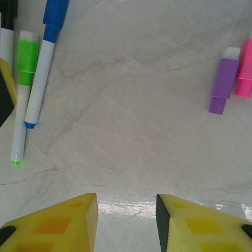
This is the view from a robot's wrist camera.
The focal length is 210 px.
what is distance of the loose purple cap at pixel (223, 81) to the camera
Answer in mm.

~129 mm

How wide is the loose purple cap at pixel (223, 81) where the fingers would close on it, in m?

~0.012 m

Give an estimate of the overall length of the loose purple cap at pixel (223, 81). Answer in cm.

~4.2 cm

